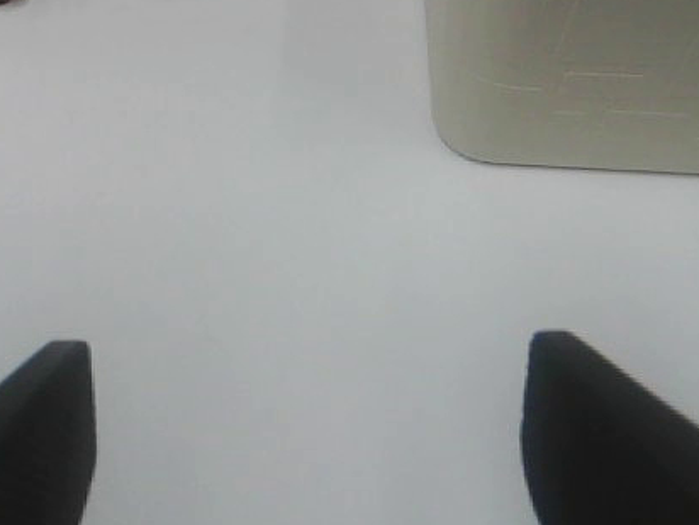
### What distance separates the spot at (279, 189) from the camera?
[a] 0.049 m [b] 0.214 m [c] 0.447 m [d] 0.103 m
c

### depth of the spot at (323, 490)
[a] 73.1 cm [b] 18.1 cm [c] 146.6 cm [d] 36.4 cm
d

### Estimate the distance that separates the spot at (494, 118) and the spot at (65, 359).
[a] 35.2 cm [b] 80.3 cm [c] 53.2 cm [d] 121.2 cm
a

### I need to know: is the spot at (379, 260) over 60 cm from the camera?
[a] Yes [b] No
b

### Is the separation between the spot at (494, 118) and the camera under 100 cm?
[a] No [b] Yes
b

